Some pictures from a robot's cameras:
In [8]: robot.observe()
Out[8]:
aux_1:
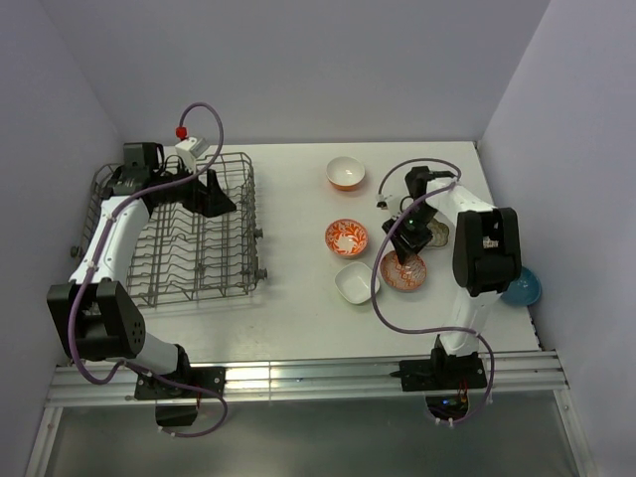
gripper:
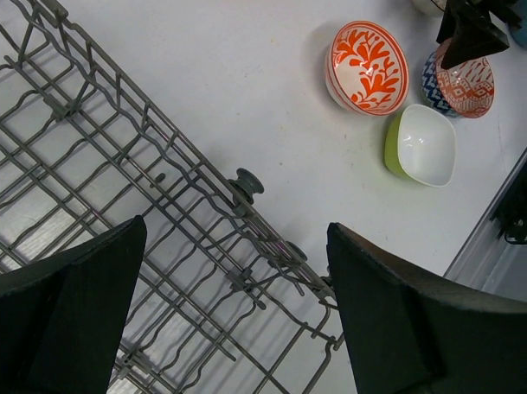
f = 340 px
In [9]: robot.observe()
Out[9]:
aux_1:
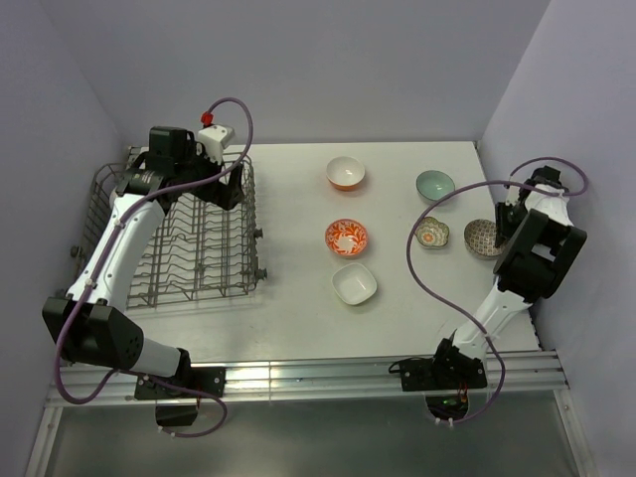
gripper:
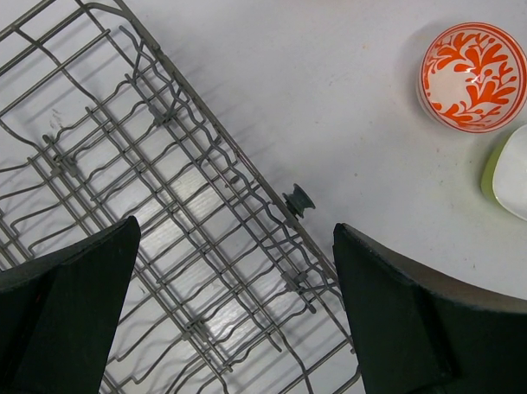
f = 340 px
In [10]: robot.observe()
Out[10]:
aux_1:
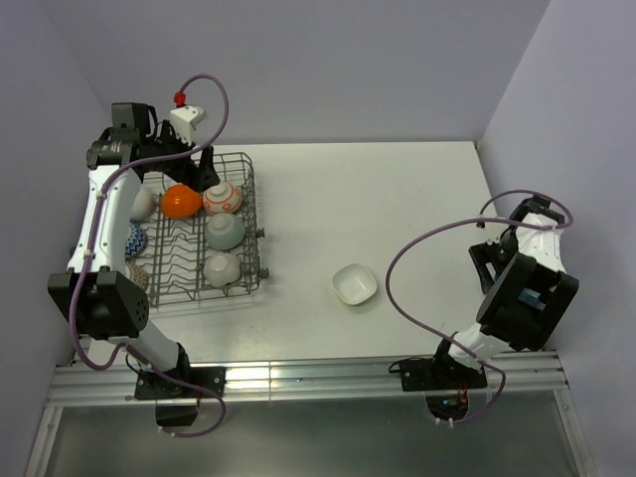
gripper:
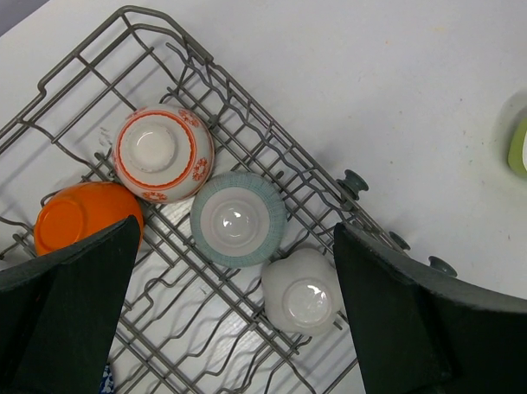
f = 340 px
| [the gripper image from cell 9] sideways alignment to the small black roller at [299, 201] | Right 4.9 cm |
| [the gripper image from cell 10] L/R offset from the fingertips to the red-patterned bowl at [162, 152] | Left 8.1 cm |
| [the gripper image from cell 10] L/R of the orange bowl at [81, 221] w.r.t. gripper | Left |
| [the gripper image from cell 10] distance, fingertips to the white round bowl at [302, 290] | 23.5 cm |
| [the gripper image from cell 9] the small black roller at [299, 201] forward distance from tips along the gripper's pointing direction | 9.8 cm |
